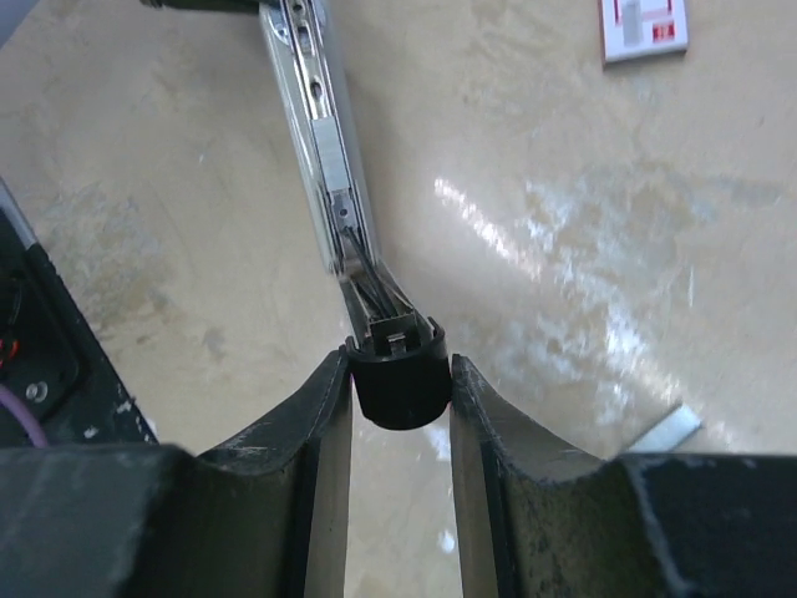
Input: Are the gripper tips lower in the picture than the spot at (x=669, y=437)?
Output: no
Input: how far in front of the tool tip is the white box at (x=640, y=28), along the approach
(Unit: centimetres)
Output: 18.8 centimetres
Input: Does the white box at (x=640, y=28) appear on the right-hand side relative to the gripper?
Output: yes
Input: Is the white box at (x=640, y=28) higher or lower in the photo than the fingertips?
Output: higher
